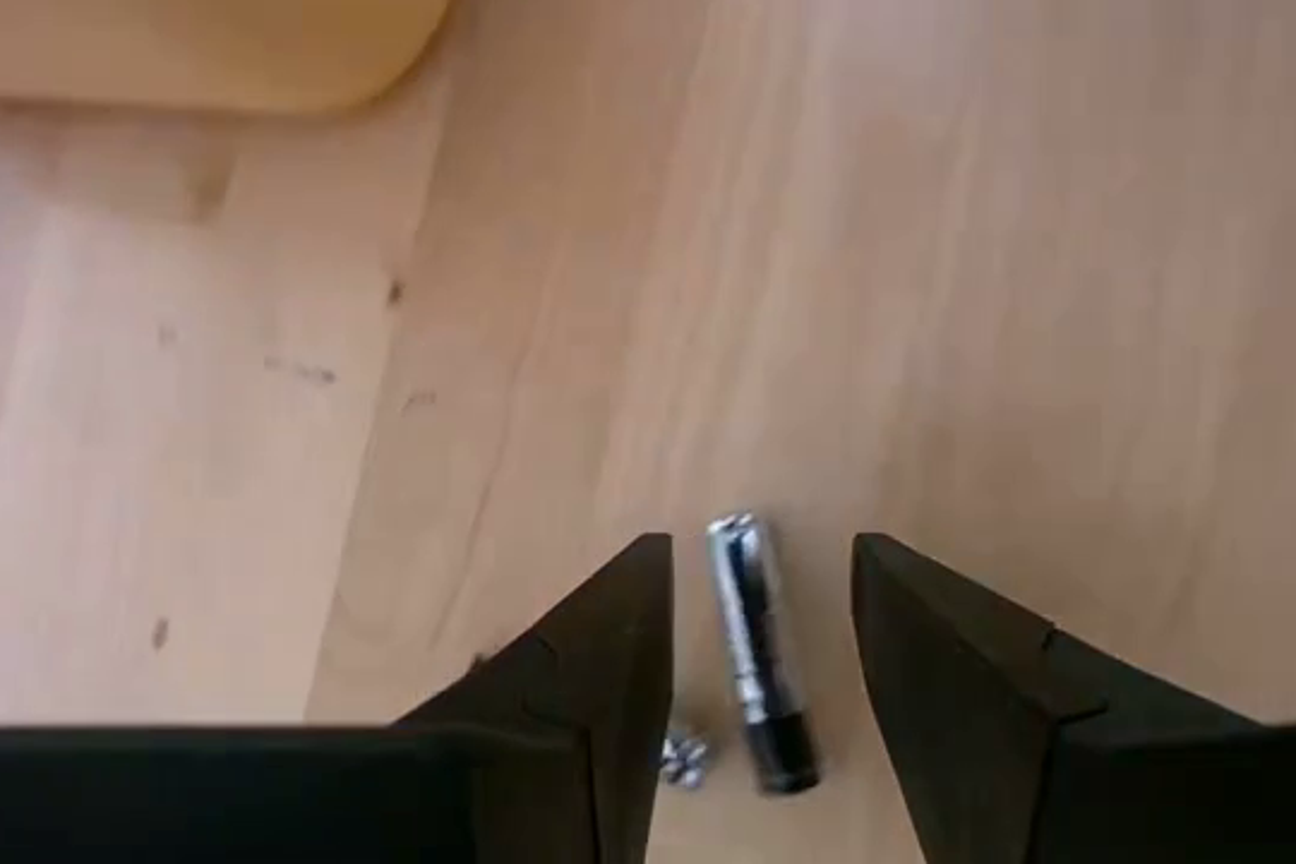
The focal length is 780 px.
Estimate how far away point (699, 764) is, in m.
0.126
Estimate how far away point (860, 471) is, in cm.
12.5
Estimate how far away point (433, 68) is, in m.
0.149
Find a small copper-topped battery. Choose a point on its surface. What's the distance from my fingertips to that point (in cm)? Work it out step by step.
Where the fingertips would meet: pixel (765, 576), depth ≈ 11.0 cm
Small copper-topped battery: pixel (747, 579), depth ≈ 12.6 cm
Forward = object depth − fingertip depth = 12.6 − 11.0 = 1.6 cm
Right of the fingertips ≈ -0.1 cm
Down from the fingertips ≈ 0.3 cm
Distance = √(forward² + right² + down²) = √(1.6² + (-0.1)² + 0.3²) = 1.6 cm
